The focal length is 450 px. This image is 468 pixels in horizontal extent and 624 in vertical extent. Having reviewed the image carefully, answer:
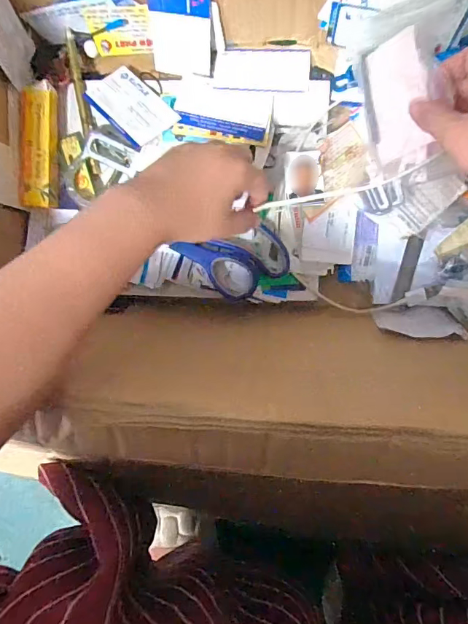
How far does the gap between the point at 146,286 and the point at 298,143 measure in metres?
0.196

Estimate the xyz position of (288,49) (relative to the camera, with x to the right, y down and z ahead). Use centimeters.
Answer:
(5.3, -25.5, 43.3)

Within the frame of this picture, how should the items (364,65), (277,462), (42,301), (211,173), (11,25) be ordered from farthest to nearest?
(11,25) > (364,65) > (211,173) > (277,462) > (42,301)

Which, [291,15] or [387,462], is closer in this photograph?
[387,462]

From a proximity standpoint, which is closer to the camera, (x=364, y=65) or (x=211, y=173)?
(x=211, y=173)

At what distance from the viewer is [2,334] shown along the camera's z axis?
8.24 inches

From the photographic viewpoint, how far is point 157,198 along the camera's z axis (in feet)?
0.890

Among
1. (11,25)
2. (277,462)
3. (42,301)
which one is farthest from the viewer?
(11,25)

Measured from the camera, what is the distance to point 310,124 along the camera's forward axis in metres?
0.415

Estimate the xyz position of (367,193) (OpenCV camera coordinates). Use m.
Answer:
(0.119, -0.106, 0.397)

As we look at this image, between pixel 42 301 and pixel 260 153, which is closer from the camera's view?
pixel 42 301

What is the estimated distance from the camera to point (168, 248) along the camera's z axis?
16.72 inches

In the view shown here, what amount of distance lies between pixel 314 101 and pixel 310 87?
14 millimetres

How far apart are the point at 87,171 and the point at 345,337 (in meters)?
0.294

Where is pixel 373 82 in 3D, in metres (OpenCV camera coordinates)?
(0.109, -0.179, 0.347)

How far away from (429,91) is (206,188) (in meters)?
0.168

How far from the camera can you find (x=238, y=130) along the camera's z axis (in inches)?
16.23

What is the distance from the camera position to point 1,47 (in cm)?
38.2

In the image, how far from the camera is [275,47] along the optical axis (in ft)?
1.428

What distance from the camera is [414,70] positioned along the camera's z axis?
12.47 inches

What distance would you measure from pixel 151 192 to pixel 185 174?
0.031 metres

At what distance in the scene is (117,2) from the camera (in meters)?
0.392

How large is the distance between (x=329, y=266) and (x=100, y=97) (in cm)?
27.1
